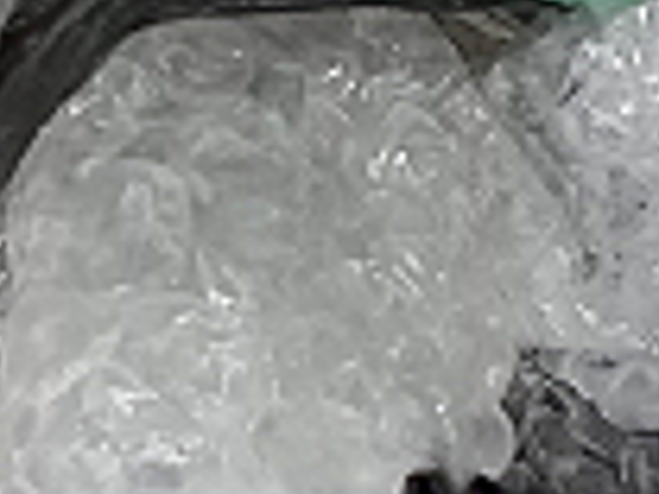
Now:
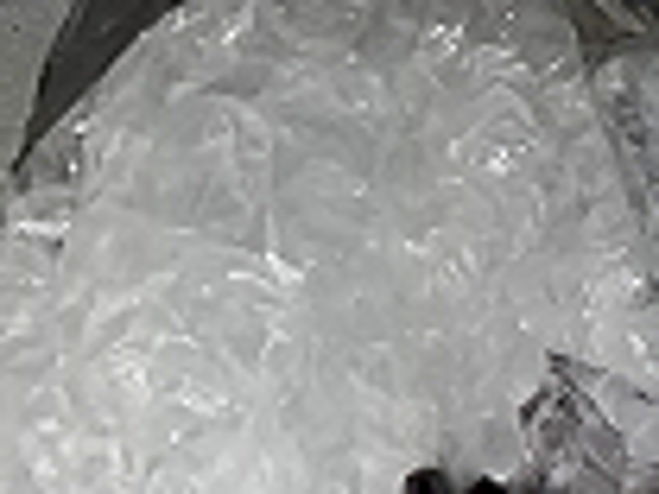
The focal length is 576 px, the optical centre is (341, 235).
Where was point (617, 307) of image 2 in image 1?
[561, 285]
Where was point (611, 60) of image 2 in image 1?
[493, 66]
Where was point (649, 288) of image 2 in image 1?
[584, 259]
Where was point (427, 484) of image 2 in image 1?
on the gripper
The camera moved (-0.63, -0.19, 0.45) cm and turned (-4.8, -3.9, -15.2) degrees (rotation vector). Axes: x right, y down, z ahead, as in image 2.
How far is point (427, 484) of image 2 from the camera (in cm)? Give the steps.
Match in image 1: it moves with the camera, so can't triangulate
Depth by eye ≈ 10.5 cm
